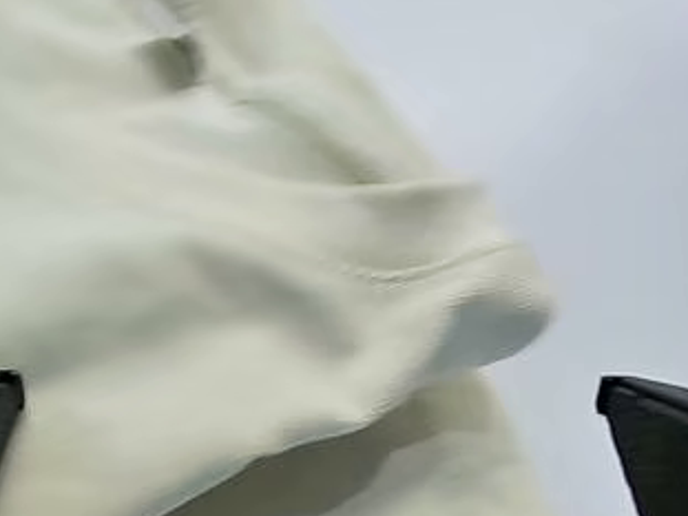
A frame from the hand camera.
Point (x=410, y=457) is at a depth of 13.7 cm.
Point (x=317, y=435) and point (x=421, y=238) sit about 4.4 cm from each other.
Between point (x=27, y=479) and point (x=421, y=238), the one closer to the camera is point (x=27, y=479).
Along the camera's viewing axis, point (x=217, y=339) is 10.7 cm out.
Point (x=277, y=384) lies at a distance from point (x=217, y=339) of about 1.2 cm.
